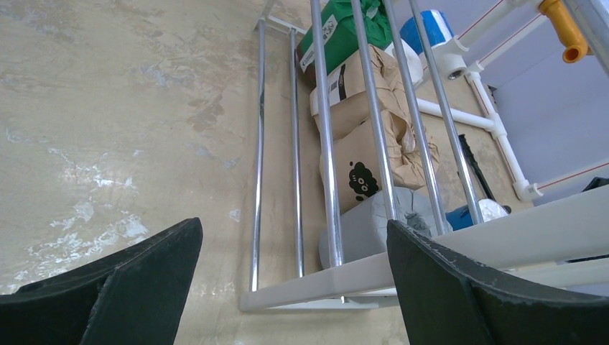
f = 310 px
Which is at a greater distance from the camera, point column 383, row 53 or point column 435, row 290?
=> That's point column 383, row 53.
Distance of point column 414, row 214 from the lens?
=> Depth: 33.1 centimeters.
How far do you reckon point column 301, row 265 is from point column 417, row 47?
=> They're about 56.5 centimeters apart.
